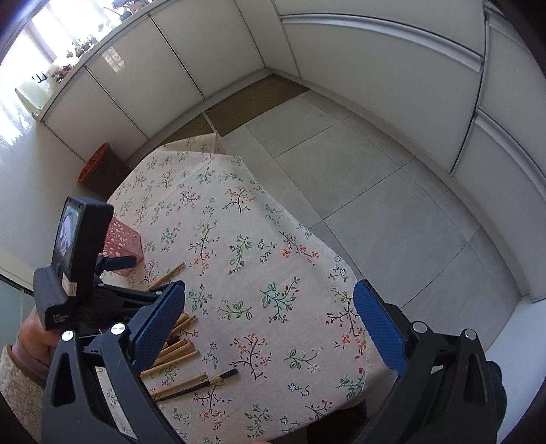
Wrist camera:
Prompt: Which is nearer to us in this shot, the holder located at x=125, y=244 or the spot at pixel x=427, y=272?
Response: Closer: the holder located at x=125, y=244

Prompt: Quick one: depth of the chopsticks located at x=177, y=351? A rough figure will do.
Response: About 23 cm.

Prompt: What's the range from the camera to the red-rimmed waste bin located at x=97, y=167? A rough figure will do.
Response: The camera is 72 cm from the red-rimmed waste bin located at x=97, y=167.

